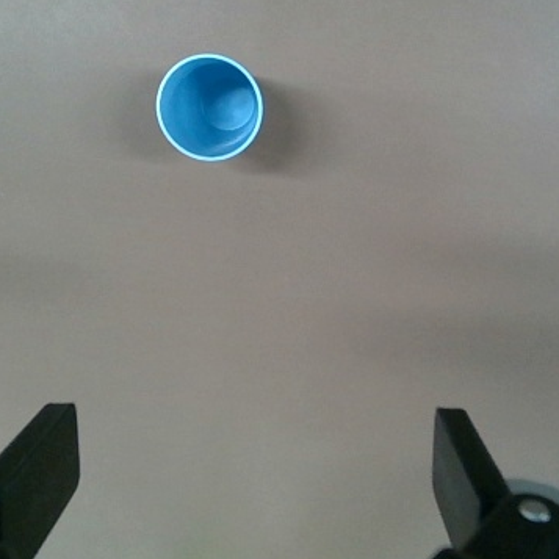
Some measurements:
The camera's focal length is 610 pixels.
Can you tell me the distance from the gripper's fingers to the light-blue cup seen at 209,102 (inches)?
approx 16.3 inches

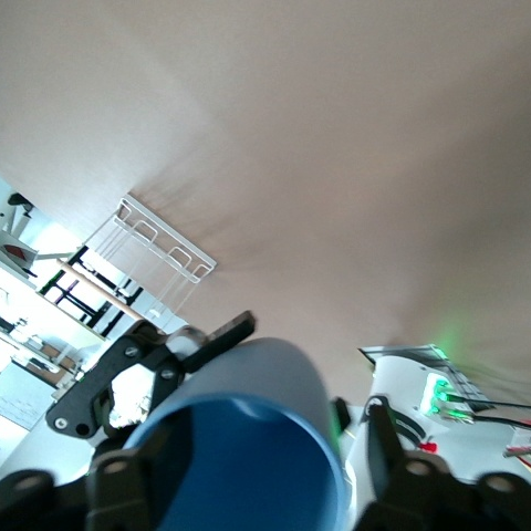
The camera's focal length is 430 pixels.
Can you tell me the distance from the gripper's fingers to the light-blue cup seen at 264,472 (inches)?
approx 1.5 inches

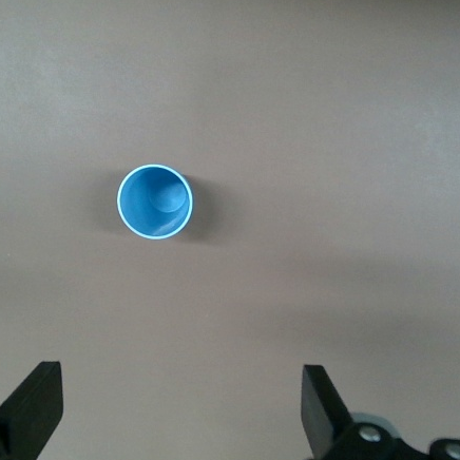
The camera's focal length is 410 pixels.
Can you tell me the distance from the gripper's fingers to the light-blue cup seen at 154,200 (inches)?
approx 14.9 inches

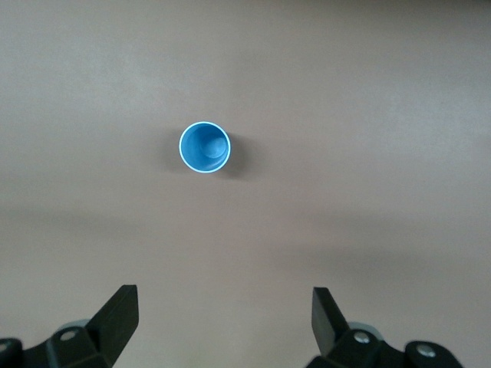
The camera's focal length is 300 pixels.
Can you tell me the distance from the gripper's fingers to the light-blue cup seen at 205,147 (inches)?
approx 16.4 inches

